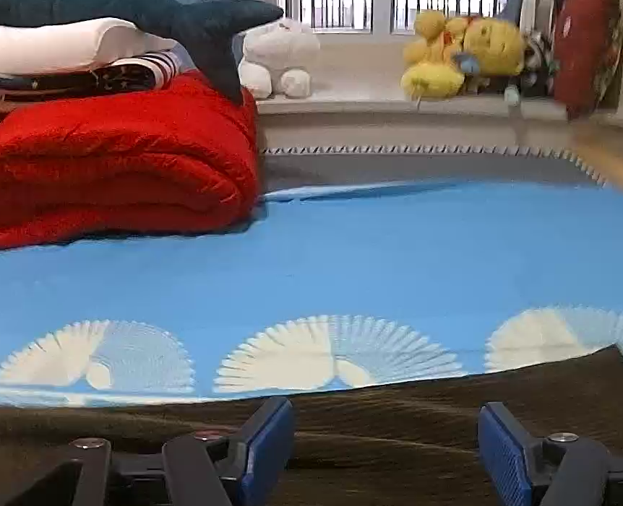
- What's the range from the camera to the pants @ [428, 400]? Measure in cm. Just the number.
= 53
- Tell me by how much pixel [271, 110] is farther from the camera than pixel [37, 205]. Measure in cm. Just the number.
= 47
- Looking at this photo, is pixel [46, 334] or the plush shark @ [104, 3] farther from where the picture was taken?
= plush shark @ [104, 3]
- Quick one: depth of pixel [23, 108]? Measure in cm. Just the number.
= 99
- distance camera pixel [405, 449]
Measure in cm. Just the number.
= 44
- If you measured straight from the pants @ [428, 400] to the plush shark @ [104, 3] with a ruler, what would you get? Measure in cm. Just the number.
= 103
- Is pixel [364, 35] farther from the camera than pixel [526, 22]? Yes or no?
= yes
